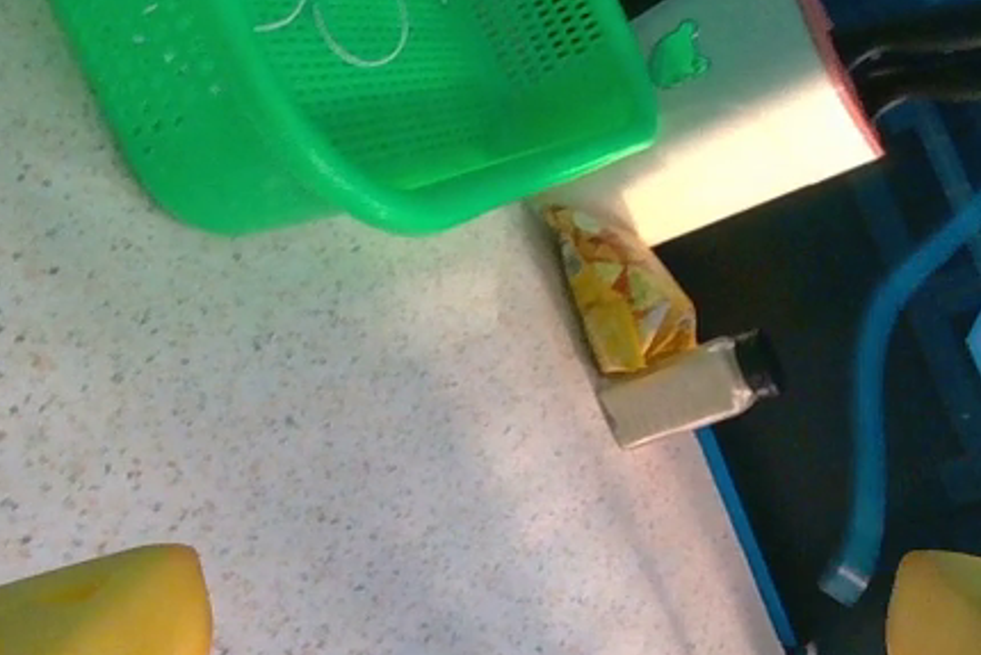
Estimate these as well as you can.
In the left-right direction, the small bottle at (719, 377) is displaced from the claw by one hundred one millimetres right.
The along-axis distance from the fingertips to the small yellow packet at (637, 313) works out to four hundred one millimetres.
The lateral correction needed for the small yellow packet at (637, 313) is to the right.
